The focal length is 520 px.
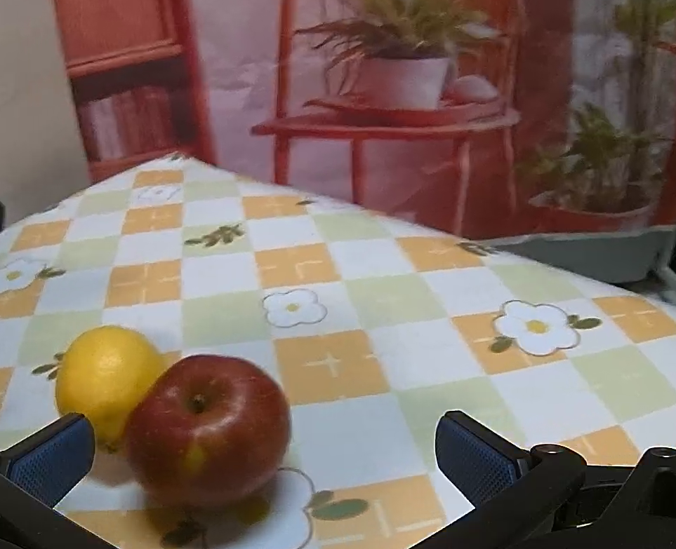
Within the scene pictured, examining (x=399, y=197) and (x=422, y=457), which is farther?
(x=399, y=197)

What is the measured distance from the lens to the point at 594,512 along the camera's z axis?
7.9 centimetres

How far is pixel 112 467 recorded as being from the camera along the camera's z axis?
0.730 ft

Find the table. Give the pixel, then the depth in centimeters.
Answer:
(535, 385), 27.0 centimeters

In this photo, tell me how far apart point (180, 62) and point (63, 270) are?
46.4 centimetres

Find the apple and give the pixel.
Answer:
[209,429]

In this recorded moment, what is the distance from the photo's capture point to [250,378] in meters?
0.20

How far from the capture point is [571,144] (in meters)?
0.91

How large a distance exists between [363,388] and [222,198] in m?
0.28

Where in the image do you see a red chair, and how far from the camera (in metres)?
(395, 84), 0.802 metres

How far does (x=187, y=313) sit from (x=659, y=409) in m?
0.29

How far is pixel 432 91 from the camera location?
0.82 m

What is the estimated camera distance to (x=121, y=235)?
42.5 cm

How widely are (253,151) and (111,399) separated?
0.66 metres

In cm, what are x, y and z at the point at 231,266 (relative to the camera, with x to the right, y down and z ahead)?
(-7.8, -0.6, 38.0)

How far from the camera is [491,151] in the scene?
2.930ft

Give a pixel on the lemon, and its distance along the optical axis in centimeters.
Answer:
[107, 378], 21.1 centimeters

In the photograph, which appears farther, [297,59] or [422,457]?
[297,59]

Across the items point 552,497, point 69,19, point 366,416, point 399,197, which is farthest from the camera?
point 399,197

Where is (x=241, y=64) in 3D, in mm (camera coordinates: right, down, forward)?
(-138, -320, 740)

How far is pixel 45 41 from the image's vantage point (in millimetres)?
890
